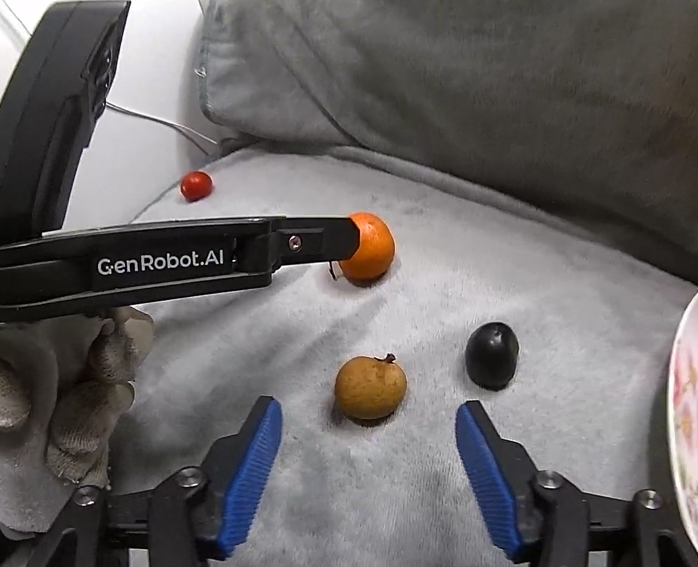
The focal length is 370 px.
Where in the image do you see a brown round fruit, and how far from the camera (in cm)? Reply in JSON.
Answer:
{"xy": [370, 387], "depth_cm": 13.9}

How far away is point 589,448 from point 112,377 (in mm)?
190

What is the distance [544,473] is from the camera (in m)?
0.069

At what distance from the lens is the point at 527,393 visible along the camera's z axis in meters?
0.139

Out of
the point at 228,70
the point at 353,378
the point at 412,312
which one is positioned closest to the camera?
the point at 353,378

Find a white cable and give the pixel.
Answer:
(166, 126)

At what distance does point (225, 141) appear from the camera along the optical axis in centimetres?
38.9

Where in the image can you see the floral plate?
(686, 414)

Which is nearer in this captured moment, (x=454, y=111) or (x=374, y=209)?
(x=454, y=111)

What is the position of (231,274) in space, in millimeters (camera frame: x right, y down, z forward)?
(-33, -3, 99)

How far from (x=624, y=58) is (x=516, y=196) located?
0.129 metres

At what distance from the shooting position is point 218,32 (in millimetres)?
307

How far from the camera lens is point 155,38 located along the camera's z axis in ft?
0.979

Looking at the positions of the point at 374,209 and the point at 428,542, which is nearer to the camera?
the point at 428,542

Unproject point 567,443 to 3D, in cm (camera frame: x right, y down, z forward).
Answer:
(8.7, 6.3, 11.8)

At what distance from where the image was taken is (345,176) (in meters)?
0.298

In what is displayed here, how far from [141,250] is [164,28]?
0.387 m

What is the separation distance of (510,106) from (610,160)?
64 mm

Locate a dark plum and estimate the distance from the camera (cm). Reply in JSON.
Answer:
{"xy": [492, 363], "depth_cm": 13.9}

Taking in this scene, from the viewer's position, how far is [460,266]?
0.653 ft

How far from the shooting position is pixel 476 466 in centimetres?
8.7
